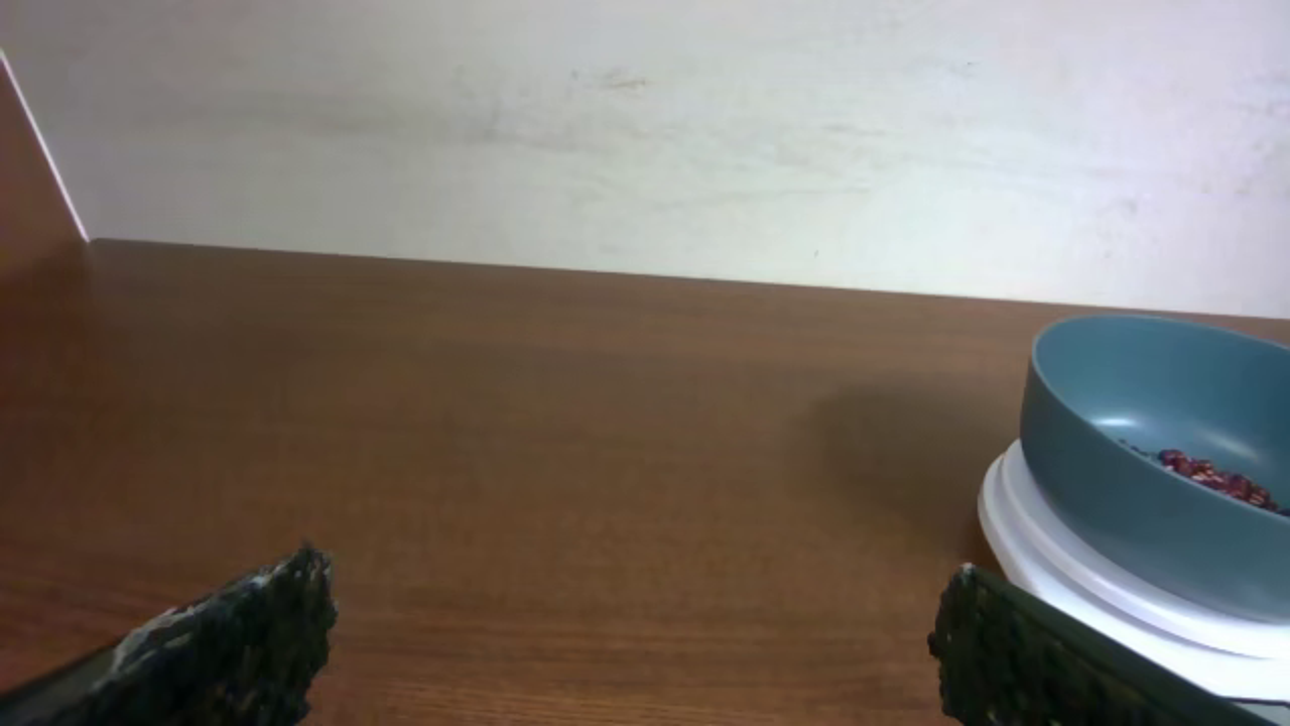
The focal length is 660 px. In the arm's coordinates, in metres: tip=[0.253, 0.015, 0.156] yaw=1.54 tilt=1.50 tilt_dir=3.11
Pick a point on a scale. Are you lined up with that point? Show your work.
Scale: at (1091, 585)
Going straight down, the gripper lands: below the picture
Offset right in the picture ≈ 0.199 m
Offset up in the picture ≈ 0.131 m
Picture right, in the arm's axes = (cos(yaw), sin(yaw)) = (cos(1.54), sin(1.54)) = (0.031, 1.000)
Picture up, in the arm's axes = (-sin(yaw), cos(yaw)) = (-1.000, 0.031)
Move = offset right × picture right + offset up × picture up = 0.199 × (0.031, 1.000) + 0.131 × (-1.000, 0.031) = (-0.125, 0.203) m
Target = tip + move = (0.253, 0.015) + (-0.125, 0.203) = (0.128, 0.218) m
Length of the move = √((-0.125)² + 0.203²) = 0.238 m
Lined up (within 0.02 m)? 0.238 ≥ 0.02, so no
